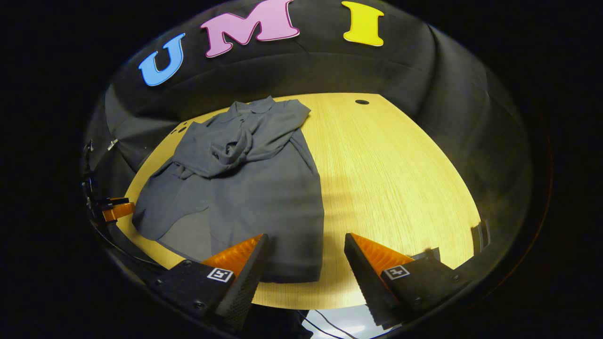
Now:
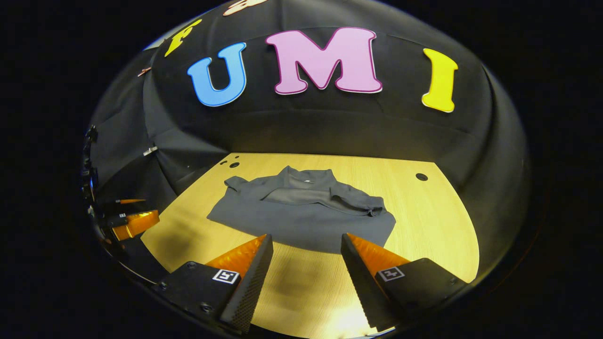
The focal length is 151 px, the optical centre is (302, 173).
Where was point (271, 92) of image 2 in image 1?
[203, 59]
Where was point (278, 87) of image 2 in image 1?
[208, 53]
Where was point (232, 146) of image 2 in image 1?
[180, 115]
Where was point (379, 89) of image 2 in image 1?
[297, 33]
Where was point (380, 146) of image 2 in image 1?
[310, 82]
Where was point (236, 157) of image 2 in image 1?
[184, 123]
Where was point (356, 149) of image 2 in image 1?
[288, 88]
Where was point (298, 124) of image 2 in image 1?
[231, 77]
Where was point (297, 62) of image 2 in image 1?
[223, 32]
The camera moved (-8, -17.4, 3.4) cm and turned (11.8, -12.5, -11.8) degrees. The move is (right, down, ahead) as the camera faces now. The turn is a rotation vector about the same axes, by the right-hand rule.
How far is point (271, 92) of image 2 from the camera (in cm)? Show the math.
In image 1: (203, 59)
Lens distortion: too large to triangulate
Depth ≈ 46.0 cm
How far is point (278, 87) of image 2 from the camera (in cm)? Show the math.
In image 1: (208, 53)
Lens distortion: too large to triangulate
Depth ≈ 43.2 cm
